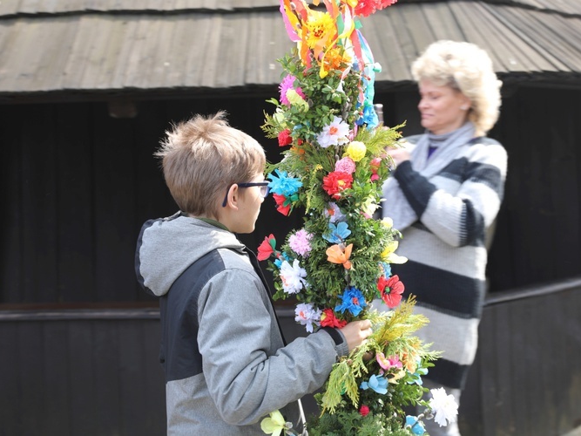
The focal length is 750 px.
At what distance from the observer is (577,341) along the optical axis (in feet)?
16.4

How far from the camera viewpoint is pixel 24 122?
5179 millimetres

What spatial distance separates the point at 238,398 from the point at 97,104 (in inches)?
152

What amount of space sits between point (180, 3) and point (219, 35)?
1.32ft

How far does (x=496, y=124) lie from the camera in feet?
17.9

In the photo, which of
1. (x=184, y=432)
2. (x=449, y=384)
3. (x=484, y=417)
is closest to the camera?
(x=184, y=432)

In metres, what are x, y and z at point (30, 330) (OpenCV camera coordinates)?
(-1.58, 0.68, 4.53)

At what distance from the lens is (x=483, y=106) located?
2887 mm

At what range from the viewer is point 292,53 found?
2002 millimetres

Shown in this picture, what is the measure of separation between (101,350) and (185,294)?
2.89 meters

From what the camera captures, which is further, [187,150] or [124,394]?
[124,394]

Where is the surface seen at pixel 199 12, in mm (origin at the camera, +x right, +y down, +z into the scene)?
(-550, -1233, 4488)

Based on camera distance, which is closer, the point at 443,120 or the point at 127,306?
the point at 443,120

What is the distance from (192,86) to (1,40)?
1.30 meters

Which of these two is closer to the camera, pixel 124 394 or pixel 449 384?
pixel 449 384

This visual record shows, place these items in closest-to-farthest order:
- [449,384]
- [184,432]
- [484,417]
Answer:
[184,432] → [449,384] → [484,417]

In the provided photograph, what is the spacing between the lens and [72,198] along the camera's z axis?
5206mm

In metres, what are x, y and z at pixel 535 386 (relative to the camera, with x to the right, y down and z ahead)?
(1.55, 1.07, 4.74)

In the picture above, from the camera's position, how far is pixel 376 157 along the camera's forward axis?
78.4 inches

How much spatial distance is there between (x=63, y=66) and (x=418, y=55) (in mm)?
1947

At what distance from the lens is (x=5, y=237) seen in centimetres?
521

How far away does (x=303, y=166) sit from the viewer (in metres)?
1.96

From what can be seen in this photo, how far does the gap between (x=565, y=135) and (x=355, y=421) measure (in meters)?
4.38
